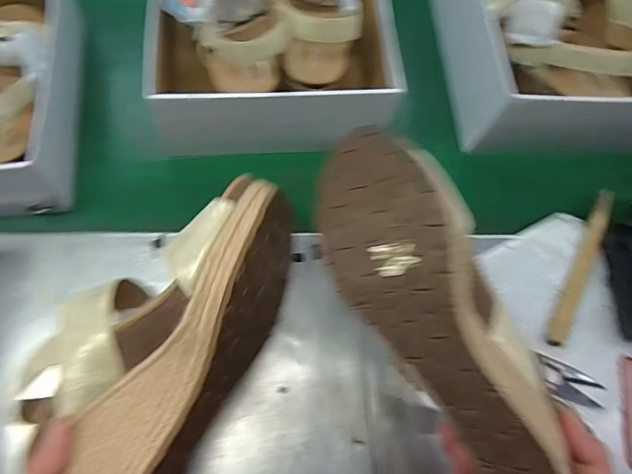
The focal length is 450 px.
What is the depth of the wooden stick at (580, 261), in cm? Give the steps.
Edge pixels: (609, 191), (552, 346)
Physical span ≈ 15.9 cm
Apparent span = √((609 − 552)² + (346 − 191)²) = 165 px
Distance = focal length × physical span / apparent span = 450 × 15.9 / 165 = 43.4 cm
